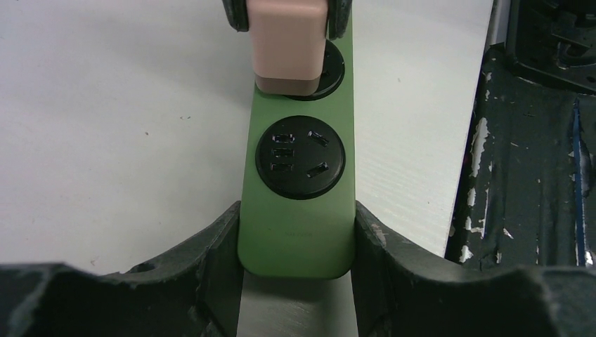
If your eyes travel down the frame, which of the socket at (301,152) or the green power strip is the final one they meet?
Answer:
the green power strip
If you index the photo as a matrix with rows counted from the top, does the green power strip sit in an earlier row than the socket?
Answer:
no
